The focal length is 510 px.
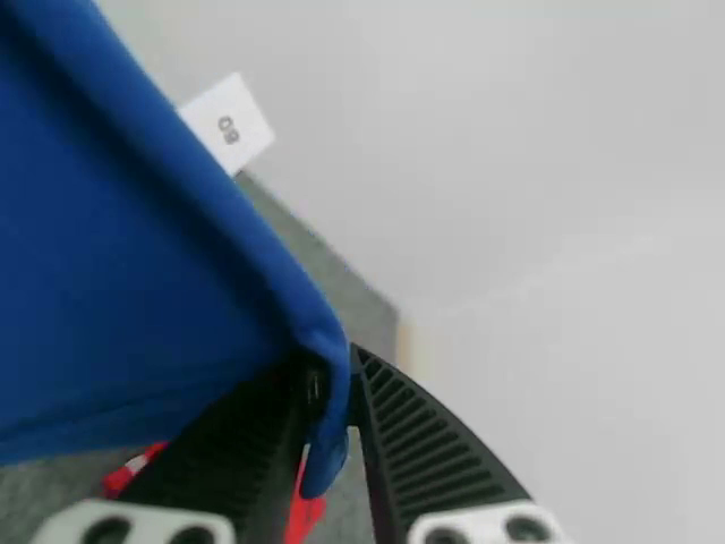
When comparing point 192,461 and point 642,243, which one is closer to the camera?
point 192,461

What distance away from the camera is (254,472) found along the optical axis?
0.087 metres

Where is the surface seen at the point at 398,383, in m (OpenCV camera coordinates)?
(0.006, 0.025, 0.114)

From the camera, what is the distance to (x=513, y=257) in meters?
0.679

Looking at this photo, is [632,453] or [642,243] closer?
[632,453]

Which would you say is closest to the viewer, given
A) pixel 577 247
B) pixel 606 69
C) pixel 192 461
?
pixel 192 461

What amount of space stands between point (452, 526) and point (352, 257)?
63.3 cm

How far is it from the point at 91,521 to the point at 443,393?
25.82 inches

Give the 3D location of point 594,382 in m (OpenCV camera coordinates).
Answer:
(0.256, 0.128, 0.595)

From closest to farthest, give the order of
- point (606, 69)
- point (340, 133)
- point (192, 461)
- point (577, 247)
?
point (192, 461)
point (606, 69)
point (340, 133)
point (577, 247)

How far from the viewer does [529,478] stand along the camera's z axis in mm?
591

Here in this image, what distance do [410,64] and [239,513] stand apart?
0.499 m

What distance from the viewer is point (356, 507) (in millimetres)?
552

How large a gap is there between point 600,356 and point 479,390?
15.5 centimetres

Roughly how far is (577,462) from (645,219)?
0.297 m

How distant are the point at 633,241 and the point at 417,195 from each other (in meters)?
0.278

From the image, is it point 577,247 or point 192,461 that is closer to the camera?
point 192,461

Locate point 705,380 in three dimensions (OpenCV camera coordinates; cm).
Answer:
(34.4, 11.2, 53.1)

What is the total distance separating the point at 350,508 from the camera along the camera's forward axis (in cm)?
54.5

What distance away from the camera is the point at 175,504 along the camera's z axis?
3.05 inches

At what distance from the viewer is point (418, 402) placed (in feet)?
0.350

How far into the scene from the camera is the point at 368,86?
0.531 m

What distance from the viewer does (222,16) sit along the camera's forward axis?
0.493 meters
